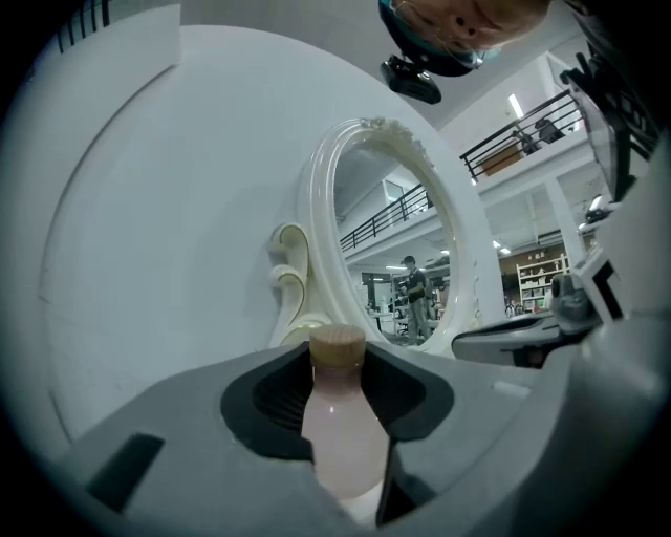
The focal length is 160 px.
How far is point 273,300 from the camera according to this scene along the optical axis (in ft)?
0.73

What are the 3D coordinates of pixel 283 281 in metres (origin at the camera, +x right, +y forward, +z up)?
(-0.066, 0.192, -0.018)

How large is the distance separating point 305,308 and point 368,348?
5.19 inches

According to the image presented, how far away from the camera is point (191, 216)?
0.618ft

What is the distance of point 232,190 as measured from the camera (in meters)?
0.22

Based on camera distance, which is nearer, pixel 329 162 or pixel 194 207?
pixel 194 207

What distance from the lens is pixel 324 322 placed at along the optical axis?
0.666 ft

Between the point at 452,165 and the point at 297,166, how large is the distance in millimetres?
1019

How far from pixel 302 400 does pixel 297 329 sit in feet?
0.39

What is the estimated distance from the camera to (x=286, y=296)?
7.98 inches

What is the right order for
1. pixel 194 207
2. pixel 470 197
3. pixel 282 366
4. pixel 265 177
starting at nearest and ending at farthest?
pixel 282 366, pixel 194 207, pixel 265 177, pixel 470 197

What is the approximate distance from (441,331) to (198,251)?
553 millimetres

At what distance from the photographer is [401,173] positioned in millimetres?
460

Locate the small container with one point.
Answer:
(341, 420)

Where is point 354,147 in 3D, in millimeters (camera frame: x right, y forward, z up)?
(47, 342, 302)

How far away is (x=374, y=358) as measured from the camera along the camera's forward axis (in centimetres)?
7.8

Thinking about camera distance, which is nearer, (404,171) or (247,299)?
(247,299)

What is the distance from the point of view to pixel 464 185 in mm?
772
